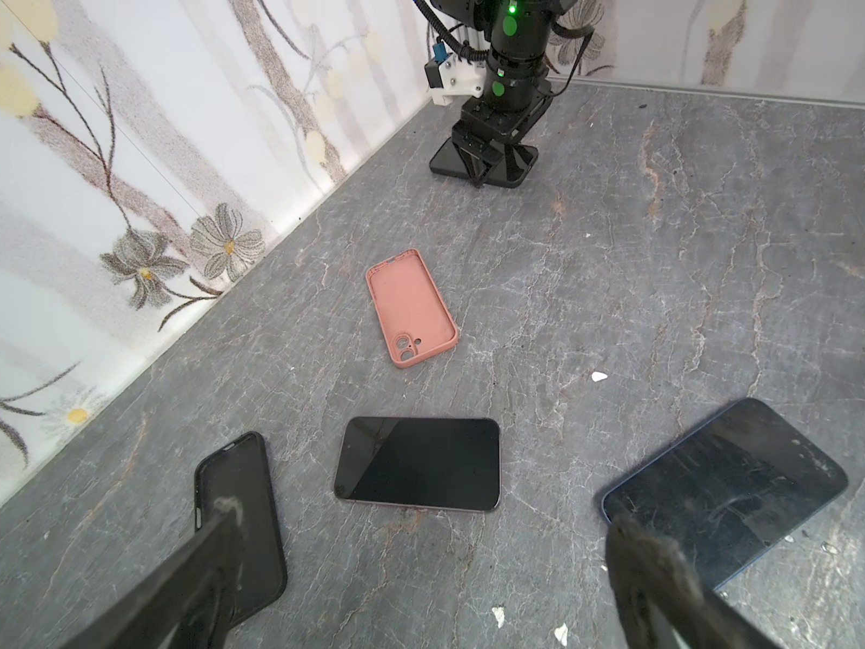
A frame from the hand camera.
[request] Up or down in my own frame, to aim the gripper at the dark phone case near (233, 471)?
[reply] down
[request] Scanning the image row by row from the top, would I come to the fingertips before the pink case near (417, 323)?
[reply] No
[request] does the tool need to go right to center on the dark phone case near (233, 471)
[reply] No
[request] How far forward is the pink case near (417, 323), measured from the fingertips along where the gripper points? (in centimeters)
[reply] 29.9
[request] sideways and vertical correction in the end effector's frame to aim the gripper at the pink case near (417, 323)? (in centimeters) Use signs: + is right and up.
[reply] (-0.2, -9.6)
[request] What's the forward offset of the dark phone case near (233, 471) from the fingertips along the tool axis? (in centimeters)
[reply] 20.3
